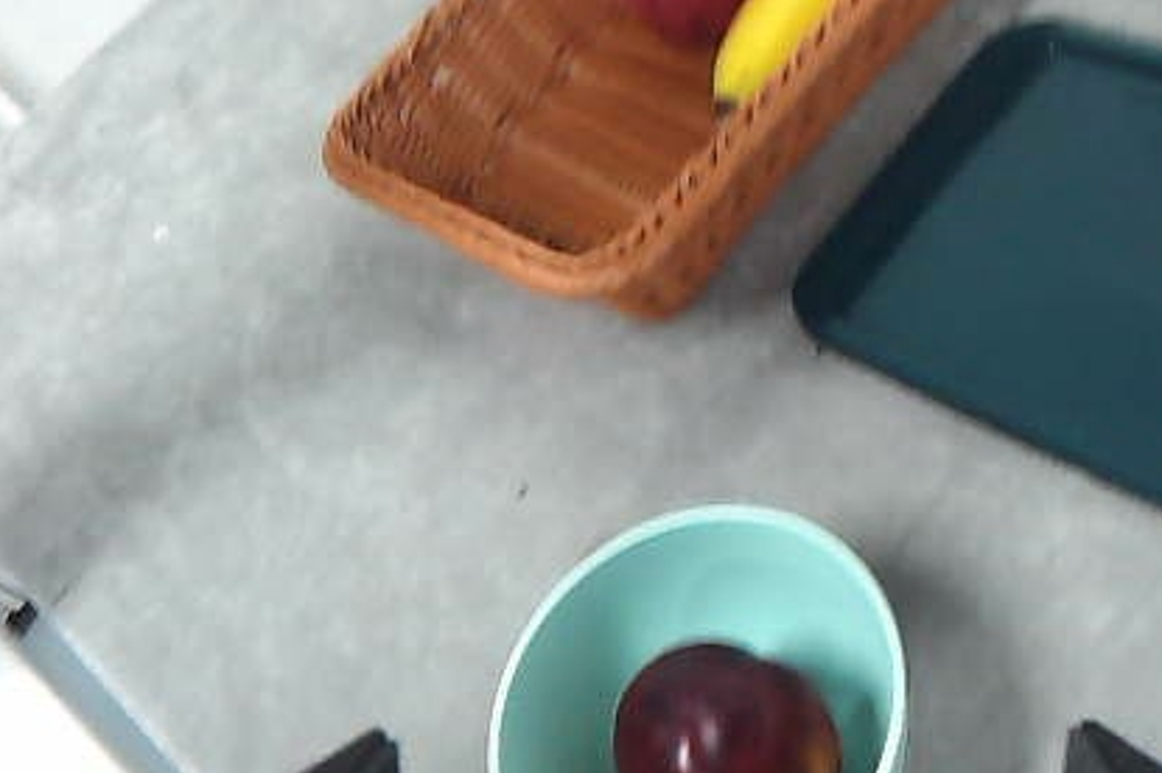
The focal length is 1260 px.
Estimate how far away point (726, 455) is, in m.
0.45
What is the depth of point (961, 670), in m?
0.38
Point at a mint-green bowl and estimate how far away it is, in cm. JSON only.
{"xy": [564, 763], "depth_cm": 36.2}
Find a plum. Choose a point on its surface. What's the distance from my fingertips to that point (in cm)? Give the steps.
Where the fingertips would meet: pixel (740, 767), depth ≈ 12.3 cm
Plum: pixel (729, 757), depth ≈ 31.9 cm
Ahead = object depth − fingertip depth = 31.9 − 12.3 = 19.6 cm
Right of the fingertips ≈ -0.1 cm
Down from the fingertips ≈ 4.5 cm
Distance = √(ahead² + right² + down²) = √(19.6² + (-0.1)² + 4.5²) = 20.1 cm
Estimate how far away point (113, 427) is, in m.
0.57
